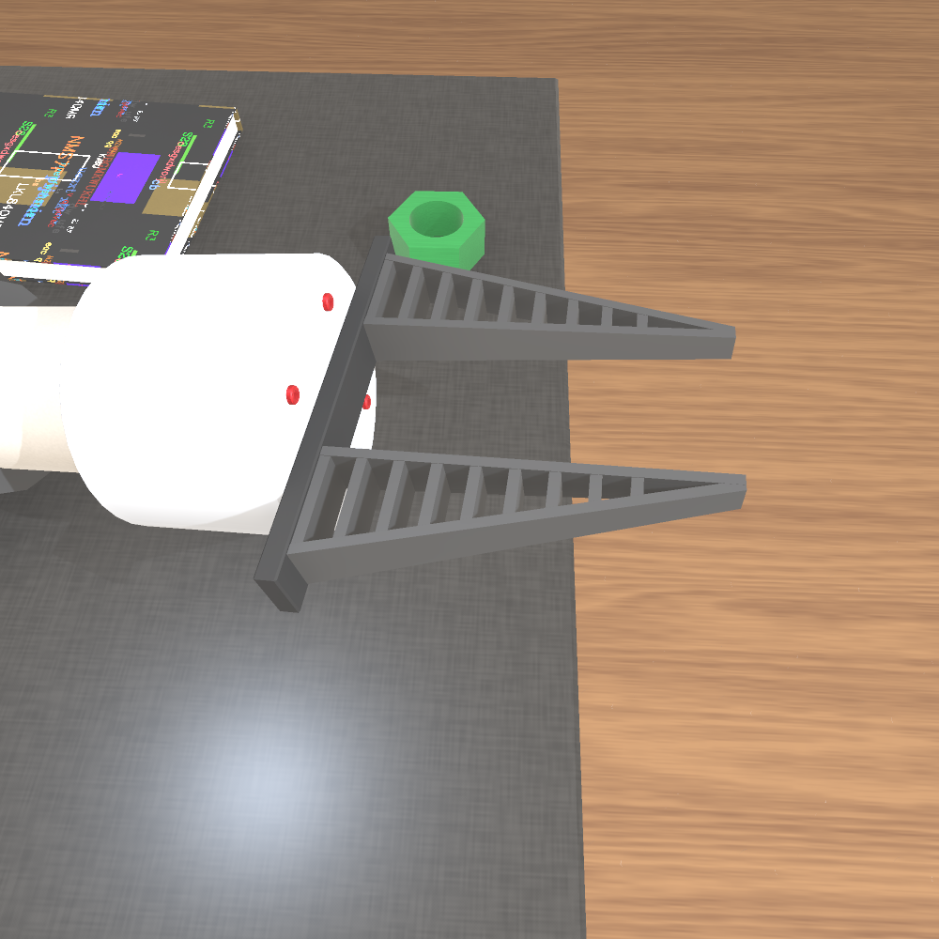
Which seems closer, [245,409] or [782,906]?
[245,409]

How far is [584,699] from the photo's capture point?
34.71 inches

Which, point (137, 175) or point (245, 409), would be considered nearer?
point (245, 409)

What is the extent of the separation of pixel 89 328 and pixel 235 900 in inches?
6.43

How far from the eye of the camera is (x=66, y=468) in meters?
0.218

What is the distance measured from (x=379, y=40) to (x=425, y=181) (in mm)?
1553

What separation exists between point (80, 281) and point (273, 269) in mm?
203

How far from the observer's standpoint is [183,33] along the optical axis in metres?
1.689

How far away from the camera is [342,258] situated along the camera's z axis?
0.346 metres

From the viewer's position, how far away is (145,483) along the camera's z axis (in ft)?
0.614

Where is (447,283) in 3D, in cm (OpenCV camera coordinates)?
(-0.7, -5.7, 22.2)

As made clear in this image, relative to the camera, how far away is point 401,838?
0.706ft

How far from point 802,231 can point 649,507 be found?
1358 millimetres

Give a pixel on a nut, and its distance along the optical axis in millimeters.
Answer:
(438, 222), 347 millimeters

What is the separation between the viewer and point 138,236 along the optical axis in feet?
1.098

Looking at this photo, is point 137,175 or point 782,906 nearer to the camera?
point 137,175

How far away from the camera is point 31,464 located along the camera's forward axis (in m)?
0.218

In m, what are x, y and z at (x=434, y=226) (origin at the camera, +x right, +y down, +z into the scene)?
(-0.017, -0.117, 0.349)
